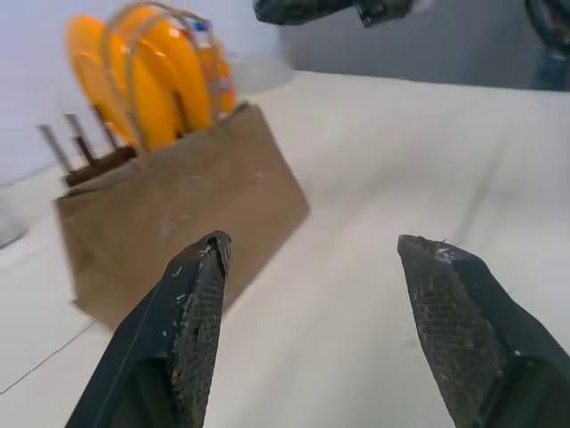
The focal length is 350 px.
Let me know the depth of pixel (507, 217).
32.2 cm
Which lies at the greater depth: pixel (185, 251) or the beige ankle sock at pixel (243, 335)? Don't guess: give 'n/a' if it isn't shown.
n/a
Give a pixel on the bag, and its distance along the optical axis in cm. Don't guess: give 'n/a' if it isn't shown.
(179, 215), 26.2 cm
